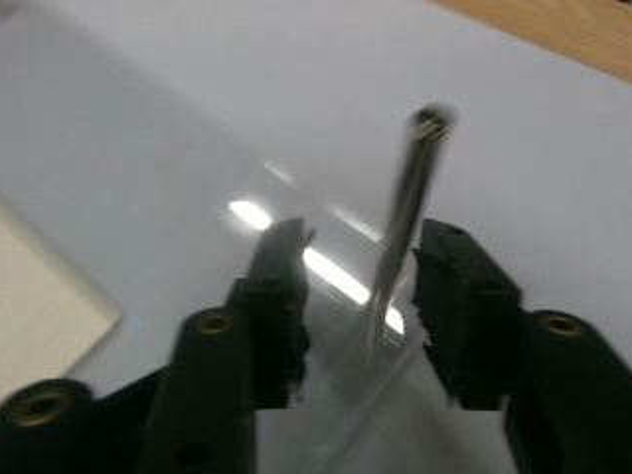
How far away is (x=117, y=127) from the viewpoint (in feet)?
0.530

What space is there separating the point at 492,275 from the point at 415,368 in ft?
0.151

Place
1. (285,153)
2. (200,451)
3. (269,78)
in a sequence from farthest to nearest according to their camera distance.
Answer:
(269,78)
(285,153)
(200,451)

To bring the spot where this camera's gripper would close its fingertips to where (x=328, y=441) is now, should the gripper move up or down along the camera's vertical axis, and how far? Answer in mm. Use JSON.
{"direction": "down", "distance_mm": 42}

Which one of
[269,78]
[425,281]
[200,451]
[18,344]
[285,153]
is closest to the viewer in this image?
[200,451]

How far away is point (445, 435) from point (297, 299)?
0.180 ft

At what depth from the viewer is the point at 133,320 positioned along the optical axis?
0.121 m

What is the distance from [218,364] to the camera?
62 millimetres

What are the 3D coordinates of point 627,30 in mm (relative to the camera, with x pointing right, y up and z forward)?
(153, 101, 208)

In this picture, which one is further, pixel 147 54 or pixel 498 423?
pixel 147 54

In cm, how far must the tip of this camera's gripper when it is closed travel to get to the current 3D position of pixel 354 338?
2.1

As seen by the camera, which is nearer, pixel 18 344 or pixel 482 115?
pixel 18 344

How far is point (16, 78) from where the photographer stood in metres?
0.181

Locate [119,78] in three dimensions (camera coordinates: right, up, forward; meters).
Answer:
(-0.081, 0.066, 0.177)

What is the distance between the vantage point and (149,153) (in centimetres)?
15.4

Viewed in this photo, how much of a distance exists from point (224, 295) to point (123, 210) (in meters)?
0.048

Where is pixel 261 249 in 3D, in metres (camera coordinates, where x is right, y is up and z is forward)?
(-0.011, -0.003, 0.089)

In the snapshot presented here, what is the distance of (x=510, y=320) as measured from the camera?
0.228ft

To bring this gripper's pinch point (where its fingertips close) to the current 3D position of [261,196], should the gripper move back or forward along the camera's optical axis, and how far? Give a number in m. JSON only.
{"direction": "forward", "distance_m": 0.029}

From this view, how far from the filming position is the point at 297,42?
0.184 metres

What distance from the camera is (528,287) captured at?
0.120 metres

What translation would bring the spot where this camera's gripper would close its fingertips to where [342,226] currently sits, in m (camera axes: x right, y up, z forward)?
(-0.001, 0.010, 0.022)

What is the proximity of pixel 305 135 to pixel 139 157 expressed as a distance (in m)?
0.060

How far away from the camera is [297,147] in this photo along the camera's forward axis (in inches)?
6.00

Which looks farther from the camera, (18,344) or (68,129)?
(68,129)
